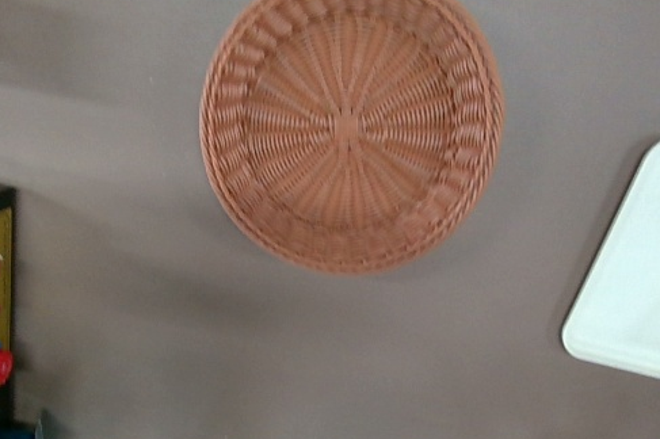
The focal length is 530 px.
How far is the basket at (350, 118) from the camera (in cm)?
50.9
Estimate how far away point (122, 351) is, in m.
0.679
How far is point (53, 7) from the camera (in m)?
0.541
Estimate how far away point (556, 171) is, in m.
0.562
